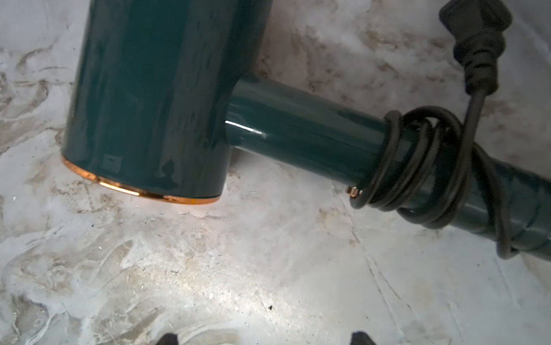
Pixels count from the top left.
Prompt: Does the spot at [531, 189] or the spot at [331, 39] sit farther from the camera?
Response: The farther one is the spot at [331, 39].

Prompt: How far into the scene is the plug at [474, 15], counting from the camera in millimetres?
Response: 129 mm.

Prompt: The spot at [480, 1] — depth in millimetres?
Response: The camera is 127 mm from the spot at [480, 1].

